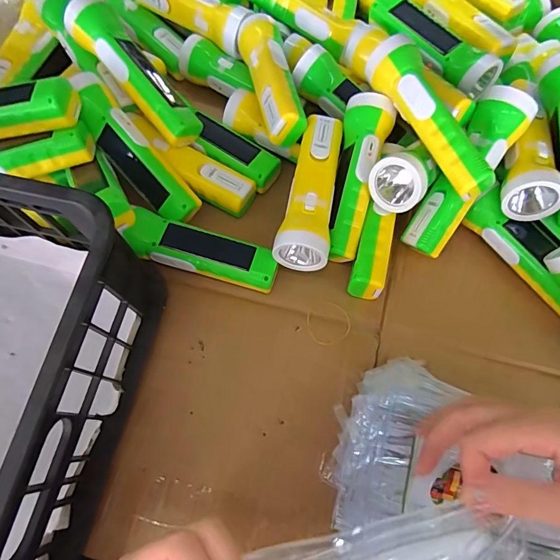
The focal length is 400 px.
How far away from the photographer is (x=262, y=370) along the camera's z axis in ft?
1.250

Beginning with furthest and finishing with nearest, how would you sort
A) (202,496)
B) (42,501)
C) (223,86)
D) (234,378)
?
(223,86), (234,378), (202,496), (42,501)

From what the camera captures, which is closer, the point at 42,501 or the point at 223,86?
the point at 42,501

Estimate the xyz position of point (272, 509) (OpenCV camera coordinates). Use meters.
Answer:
(-0.006, 0.200, 0.332)

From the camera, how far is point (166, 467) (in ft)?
1.134

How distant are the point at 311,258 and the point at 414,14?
1.081ft

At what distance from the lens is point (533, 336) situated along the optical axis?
39.7cm

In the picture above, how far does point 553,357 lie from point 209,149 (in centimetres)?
42.2

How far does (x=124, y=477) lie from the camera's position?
1.127 ft

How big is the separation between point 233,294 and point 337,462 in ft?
0.618

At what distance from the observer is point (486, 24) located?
489 millimetres

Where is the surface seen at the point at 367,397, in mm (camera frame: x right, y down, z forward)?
(80, 107, 352)

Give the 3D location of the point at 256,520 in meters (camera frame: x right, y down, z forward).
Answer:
(-0.020, 0.207, 0.327)

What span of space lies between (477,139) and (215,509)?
1.373 ft

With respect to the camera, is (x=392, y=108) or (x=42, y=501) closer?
(x=42, y=501)

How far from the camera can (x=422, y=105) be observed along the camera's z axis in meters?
0.373

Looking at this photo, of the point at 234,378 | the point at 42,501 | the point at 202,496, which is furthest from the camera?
the point at 234,378

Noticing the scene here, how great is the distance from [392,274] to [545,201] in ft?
0.517

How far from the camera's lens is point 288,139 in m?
0.433

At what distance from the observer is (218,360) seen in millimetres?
384

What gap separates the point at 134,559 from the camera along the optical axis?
0.684 ft

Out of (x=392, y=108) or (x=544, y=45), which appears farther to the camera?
(x=544, y=45)

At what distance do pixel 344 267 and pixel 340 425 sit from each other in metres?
0.158
